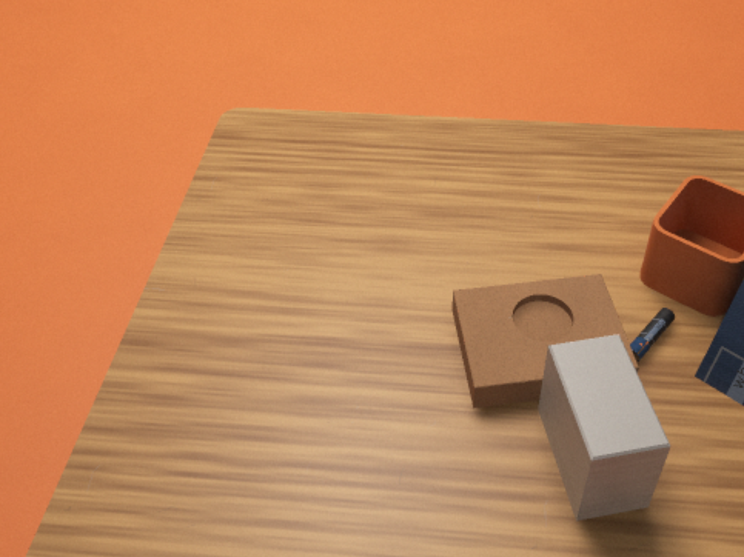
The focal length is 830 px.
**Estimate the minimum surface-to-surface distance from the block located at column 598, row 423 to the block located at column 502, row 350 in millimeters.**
5

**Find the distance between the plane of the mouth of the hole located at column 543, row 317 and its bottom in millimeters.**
6

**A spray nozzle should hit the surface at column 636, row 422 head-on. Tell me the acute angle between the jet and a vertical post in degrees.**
0

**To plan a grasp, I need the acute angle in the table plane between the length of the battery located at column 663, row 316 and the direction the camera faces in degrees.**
47

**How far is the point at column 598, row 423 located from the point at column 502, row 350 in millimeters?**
97

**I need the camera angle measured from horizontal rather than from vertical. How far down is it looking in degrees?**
47

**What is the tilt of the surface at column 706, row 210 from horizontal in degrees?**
90

